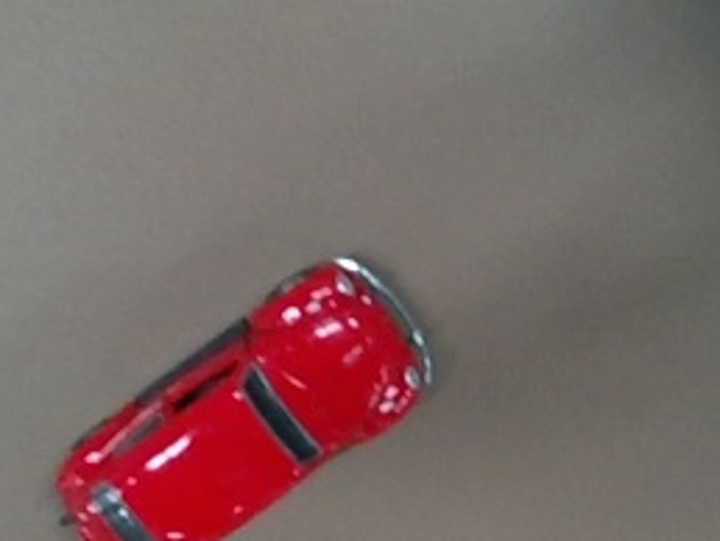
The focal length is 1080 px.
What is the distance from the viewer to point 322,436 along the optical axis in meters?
0.282

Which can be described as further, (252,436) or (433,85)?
(433,85)

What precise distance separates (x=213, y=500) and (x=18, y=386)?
6.8 centimetres

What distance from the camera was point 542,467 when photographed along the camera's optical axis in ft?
1.035

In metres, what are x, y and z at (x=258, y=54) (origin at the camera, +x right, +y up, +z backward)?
(-0.028, 0.058, -0.295)

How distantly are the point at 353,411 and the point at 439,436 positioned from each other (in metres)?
0.039

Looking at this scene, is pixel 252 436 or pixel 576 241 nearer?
pixel 252 436

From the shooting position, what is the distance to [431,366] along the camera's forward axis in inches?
12.16

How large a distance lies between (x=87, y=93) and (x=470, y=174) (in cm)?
10.7

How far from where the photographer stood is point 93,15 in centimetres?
29.0

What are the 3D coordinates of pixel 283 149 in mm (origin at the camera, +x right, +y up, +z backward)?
(-21, 33, -299)

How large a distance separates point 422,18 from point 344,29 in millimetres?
21

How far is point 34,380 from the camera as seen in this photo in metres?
0.302

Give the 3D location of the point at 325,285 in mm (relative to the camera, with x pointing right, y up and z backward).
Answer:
(-10, -4, -290)

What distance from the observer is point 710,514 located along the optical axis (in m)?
0.321

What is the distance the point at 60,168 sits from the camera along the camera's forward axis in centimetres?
29.5

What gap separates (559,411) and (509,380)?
0.057ft

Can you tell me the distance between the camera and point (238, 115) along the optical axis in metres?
0.297

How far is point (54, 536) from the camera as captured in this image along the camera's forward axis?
1.010 ft

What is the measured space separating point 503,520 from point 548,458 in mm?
23

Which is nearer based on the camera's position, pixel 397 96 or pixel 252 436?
pixel 252 436
